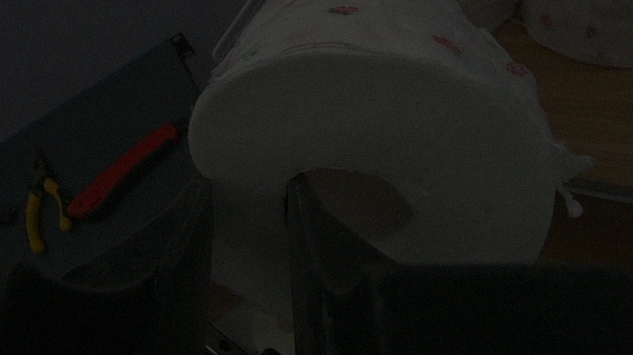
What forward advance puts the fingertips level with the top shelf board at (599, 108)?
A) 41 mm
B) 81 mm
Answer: B)
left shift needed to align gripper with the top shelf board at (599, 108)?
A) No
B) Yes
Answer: A)
